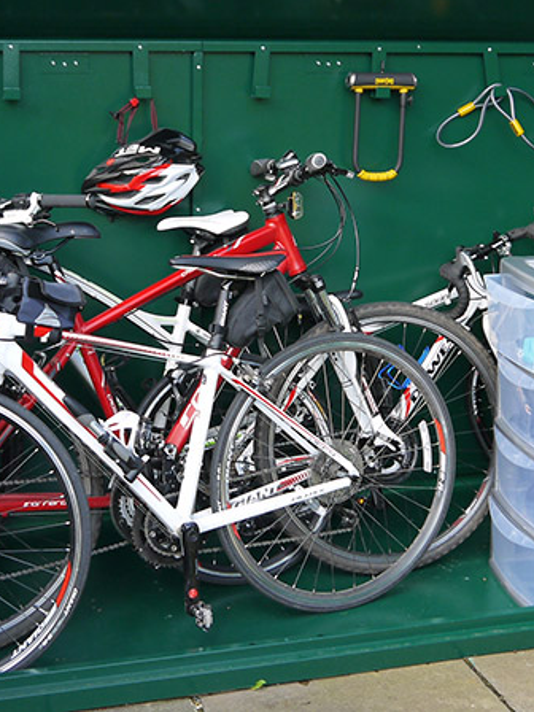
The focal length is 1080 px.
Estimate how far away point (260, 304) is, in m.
3.215
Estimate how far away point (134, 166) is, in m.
3.389
